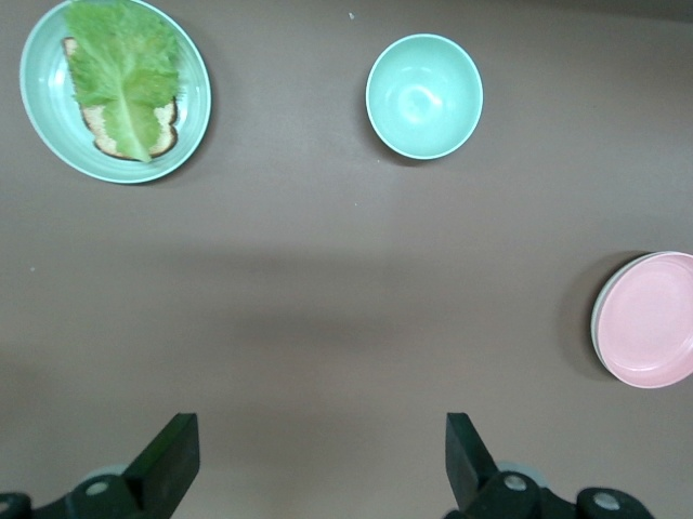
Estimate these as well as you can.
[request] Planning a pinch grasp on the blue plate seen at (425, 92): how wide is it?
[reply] 13.3 centimeters.
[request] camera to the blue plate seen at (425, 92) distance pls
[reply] 50.5 centimeters.
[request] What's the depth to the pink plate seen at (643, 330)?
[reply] 60.0 centimeters.
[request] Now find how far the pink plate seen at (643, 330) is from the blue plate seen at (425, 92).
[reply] 46.1 centimeters.
